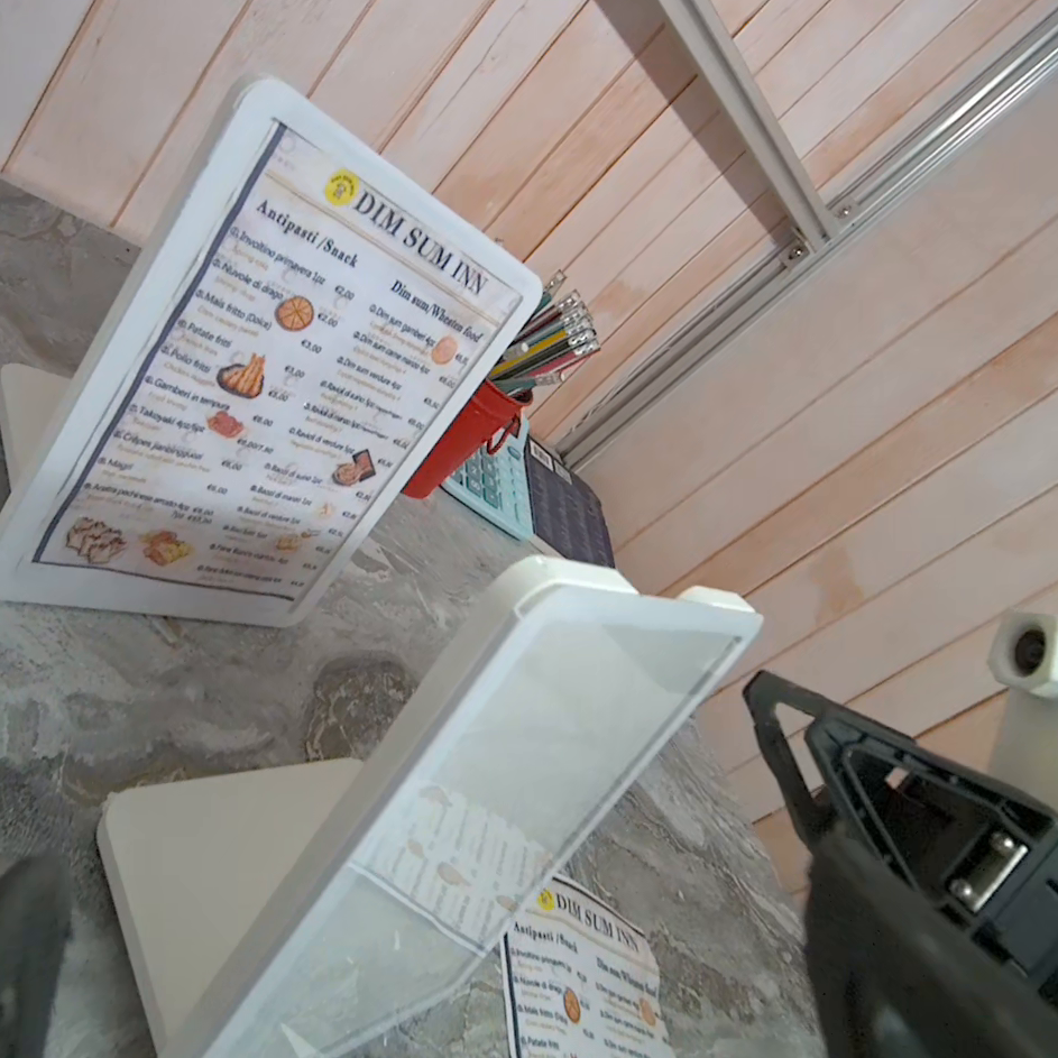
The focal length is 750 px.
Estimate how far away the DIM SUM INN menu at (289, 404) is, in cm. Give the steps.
Real size ≈ 18.8 cm
Endpoints: (188, 583), (401, 208)
Size in pixels = √((401 − 188)² + (583 − 208)²) = 431 px
Depth = focal length × real size / size in pixels = 750 × 18.8 / 431 = 32.7 cm
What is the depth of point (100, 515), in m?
0.307
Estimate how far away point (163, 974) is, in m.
0.261
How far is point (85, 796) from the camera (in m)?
0.284
